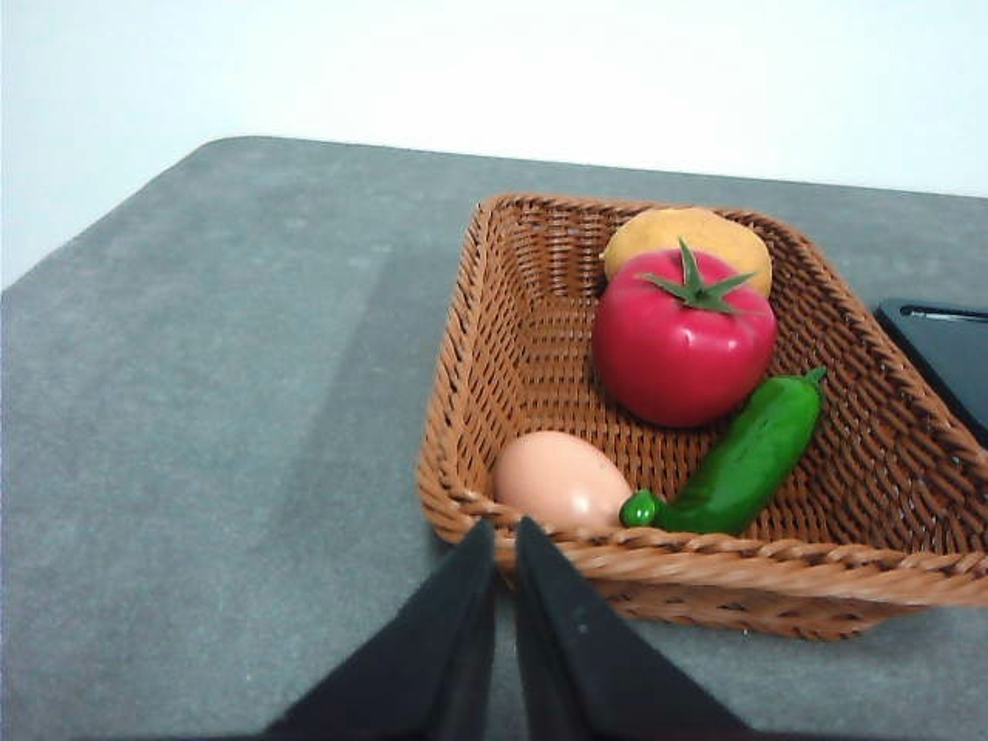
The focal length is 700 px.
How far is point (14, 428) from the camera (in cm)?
30.9
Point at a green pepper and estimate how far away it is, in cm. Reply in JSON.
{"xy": [749, 453], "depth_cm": 27.5}
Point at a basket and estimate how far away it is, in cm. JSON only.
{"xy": [511, 340], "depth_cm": 36.0}
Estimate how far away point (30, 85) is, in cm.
66.6
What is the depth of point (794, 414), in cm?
29.3
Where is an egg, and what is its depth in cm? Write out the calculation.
Location: (561, 479)
Opposite edges: (503, 451), (618, 512)
Span in pixels = sqrt((618 - 503)**2 + (512 - 451)**2) = 130 px
True span ~ 4.8 cm
Depth = focal length * true span / span in pixels = 700 * 4.8 / 130 = 25.8 cm
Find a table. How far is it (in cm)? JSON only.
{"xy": [215, 403], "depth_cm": 33.7}
